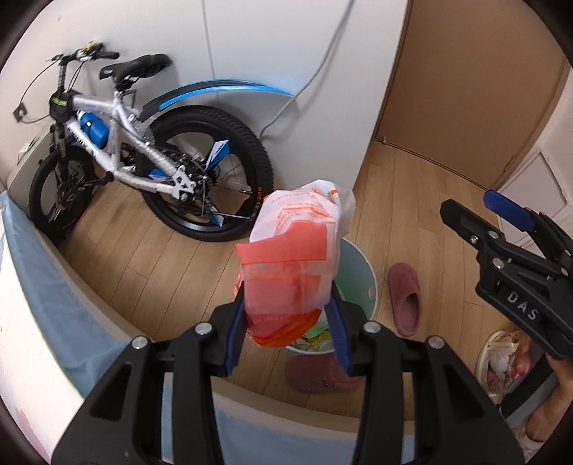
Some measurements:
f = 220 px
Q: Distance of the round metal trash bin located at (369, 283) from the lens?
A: around 37.9 cm
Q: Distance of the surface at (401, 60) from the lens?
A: around 58.3 cm
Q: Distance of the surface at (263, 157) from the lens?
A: around 50.1 cm
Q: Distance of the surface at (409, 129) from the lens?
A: around 84.9 cm
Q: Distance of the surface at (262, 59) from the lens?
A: around 35.0 cm
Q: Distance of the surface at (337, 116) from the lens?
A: around 42.7 cm
